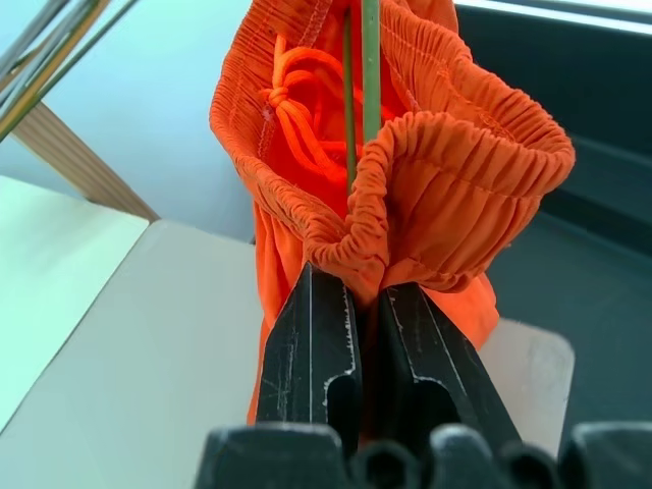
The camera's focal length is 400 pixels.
* **distance camera to the spot at pixel (35, 366) (metres):** 0.401
* **the spot at pixel (391, 64) vs the spot at pixel (332, 63) farther:** spot at pixel (332, 63)
* **camera-to-spot at pixel (360, 266) distance (metres):** 0.069
* **depth order the spot at pixel (326, 284) vs the spot at pixel (32, 392) - farther:** spot at pixel (32, 392)
* **camera range to the spot at pixel (434, 204) (metres):** 0.070
* **the spot at pixel (35, 366)–the spot at pixel (32, 392) distance (metres):** 0.027
